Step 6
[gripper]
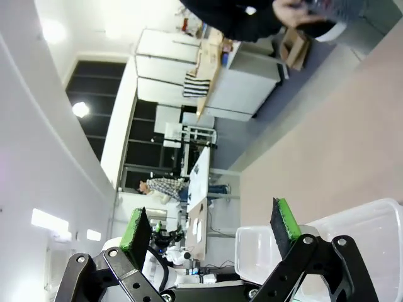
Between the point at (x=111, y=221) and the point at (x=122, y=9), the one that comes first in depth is the point at (x=122, y=9).
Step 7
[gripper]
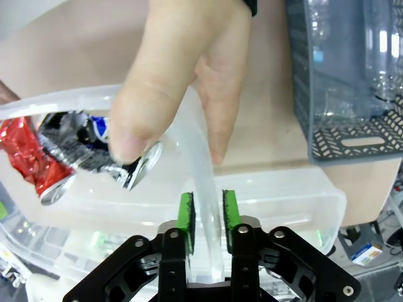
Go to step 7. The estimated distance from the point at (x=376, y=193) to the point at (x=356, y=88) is 0.28 meters.
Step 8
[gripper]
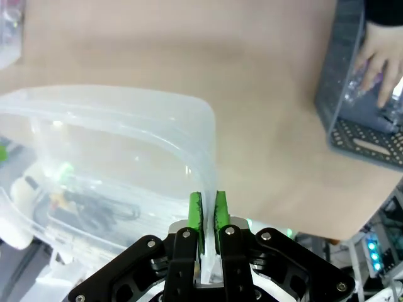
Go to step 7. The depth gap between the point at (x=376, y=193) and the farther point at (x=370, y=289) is 1.40 meters.
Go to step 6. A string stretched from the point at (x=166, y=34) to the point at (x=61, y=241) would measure 4.34 meters.
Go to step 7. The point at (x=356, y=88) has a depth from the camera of 0.32 meters.
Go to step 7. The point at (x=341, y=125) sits 0.33 meters from the camera.
